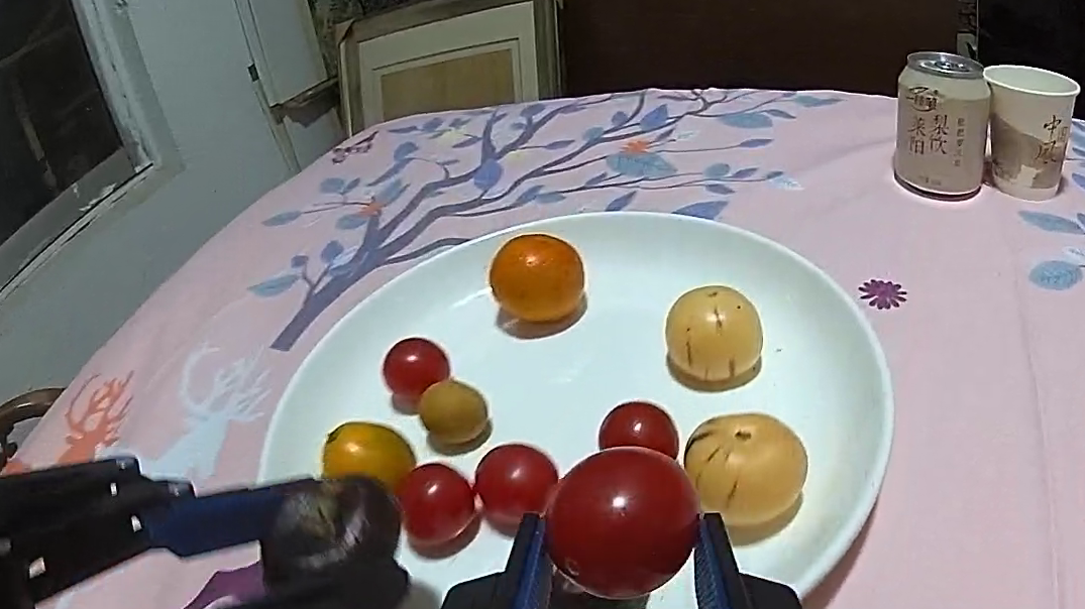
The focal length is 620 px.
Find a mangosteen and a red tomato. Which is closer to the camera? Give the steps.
Mangosteen: at (338, 521), depth ≈ 15.0 cm
Red tomato: at (623, 533), depth ≈ 11.1 cm
Depths: 11.1 < 15.0
Closer: red tomato
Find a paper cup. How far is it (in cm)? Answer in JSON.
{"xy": [1032, 130], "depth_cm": 32.5}
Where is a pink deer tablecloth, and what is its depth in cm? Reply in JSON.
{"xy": [1075, 496], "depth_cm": 19.4}
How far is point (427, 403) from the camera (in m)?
0.249
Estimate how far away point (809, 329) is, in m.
0.265
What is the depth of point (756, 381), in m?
0.264
